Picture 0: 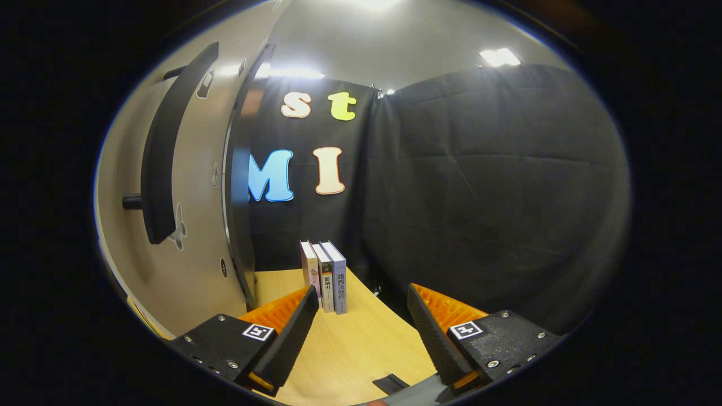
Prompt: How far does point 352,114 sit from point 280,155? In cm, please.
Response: 55.7 centimetres.

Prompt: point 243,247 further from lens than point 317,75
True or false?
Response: False.

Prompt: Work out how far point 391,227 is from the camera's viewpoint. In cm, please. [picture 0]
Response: 92.7 centimetres.

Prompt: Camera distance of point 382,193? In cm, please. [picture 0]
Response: 97.9 centimetres.

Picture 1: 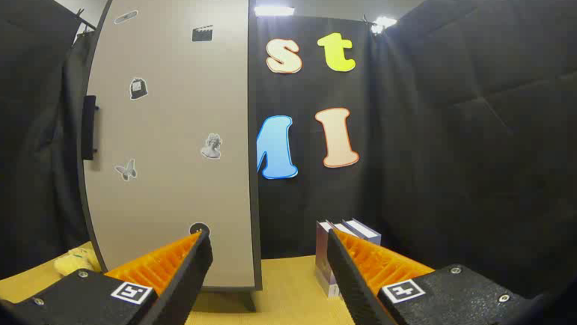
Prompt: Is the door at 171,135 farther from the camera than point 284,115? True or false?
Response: False.

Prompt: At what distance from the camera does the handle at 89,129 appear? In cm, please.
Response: 34.4 centimetres.

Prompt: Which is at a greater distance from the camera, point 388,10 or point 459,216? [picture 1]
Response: Point 388,10.

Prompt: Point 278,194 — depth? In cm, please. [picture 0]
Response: 84.7 centimetres.

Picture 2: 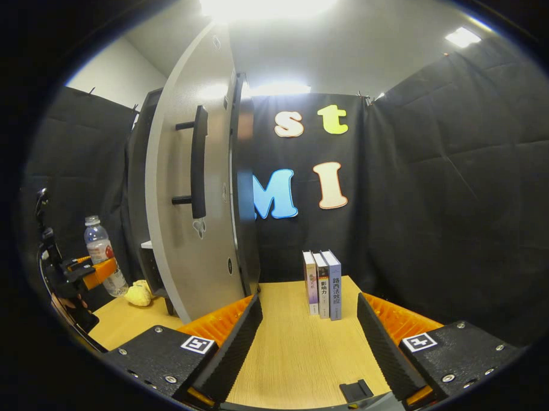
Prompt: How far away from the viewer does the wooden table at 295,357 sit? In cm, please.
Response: 36.8 centimetres.

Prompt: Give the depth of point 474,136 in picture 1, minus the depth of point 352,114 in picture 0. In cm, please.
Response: -38.9 centimetres.

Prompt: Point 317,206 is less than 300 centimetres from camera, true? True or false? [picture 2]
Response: True.

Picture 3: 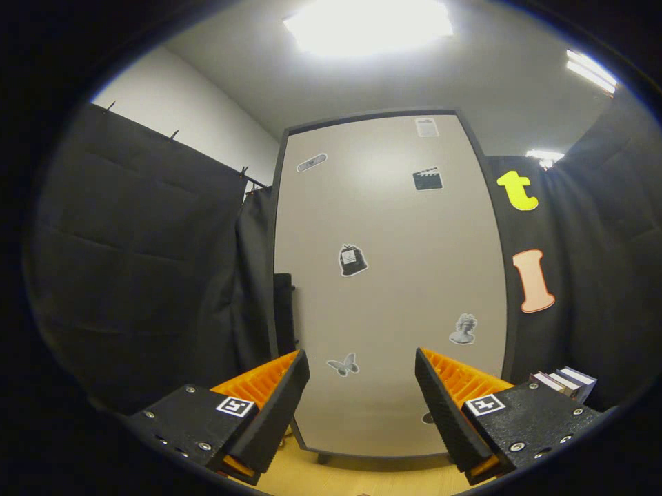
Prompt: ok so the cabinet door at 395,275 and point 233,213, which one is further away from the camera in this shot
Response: Point 233,213.

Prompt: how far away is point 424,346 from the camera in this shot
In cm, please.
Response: 25.8 centimetres.

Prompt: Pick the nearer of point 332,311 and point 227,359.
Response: Point 332,311.

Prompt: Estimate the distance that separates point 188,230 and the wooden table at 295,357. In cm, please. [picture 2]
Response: 47.9 centimetres.

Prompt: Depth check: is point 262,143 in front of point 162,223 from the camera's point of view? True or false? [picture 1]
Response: False.

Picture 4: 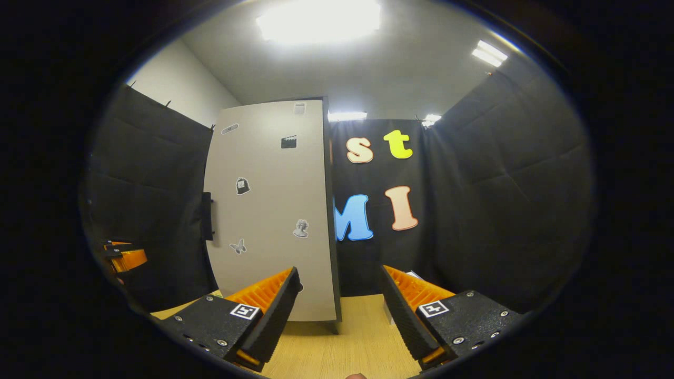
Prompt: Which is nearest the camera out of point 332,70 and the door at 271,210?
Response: The door at 271,210.

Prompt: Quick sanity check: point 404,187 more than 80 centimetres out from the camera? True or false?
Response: True.

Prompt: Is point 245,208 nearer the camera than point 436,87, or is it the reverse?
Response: Point 245,208.

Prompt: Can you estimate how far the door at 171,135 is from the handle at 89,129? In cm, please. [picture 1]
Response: 17.8 centimetres.

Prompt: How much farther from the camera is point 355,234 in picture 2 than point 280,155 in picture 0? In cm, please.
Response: 15.7 centimetres.

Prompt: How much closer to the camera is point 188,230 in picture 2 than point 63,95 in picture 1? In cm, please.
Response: 55.7 centimetres.

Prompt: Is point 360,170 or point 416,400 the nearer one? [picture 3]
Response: Point 416,400.

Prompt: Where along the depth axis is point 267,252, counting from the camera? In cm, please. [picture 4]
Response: 36.0 centimetres.

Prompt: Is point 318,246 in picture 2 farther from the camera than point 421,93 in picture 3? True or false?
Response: False.

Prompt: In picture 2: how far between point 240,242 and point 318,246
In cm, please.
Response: 62.5 centimetres.

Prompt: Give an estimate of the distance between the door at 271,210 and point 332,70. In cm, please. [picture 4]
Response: 221.6 centimetres.

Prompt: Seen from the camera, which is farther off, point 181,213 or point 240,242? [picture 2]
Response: Point 240,242.

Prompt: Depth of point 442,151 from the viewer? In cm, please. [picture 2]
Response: 53.8 centimetres.

